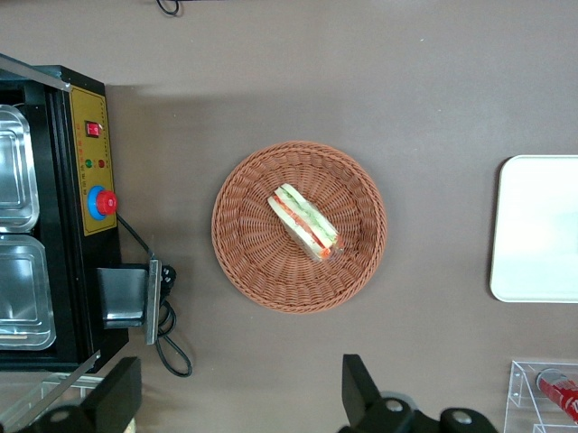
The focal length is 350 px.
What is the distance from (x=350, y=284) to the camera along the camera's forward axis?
1.970 feet

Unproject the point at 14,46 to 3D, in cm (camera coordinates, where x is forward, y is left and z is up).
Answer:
(61.4, 48.5, 30.7)

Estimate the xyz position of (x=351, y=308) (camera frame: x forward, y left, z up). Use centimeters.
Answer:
(65.8, -11.3, -16.5)

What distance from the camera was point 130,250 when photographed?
0.661m

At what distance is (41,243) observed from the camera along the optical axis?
1.742 feet

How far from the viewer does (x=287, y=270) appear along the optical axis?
64.0 centimetres

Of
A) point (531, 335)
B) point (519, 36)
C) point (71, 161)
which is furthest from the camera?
point (531, 335)

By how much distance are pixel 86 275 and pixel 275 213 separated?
320 mm

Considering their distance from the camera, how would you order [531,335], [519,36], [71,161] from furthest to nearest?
[531,335]
[519,36]
[71,161]

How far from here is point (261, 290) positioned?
2.022 feet

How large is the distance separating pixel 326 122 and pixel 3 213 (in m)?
0.525

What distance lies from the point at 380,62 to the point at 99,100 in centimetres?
48.0

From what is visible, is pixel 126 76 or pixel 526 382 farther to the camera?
pixel 526 382

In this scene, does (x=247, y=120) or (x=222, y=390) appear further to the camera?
(x=222, y=390)

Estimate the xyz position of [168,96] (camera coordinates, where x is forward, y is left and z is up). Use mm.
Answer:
(615, 217, 221)

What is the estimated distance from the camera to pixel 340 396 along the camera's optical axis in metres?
0.686

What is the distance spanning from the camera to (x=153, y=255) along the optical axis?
0.640m

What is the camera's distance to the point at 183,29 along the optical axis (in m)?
0.598

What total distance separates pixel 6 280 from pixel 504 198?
83.8 centimetres

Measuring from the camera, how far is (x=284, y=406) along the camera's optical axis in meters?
0.695

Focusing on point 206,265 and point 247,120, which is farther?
point 206,265

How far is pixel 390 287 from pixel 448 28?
1.494 feet

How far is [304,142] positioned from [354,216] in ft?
0.519
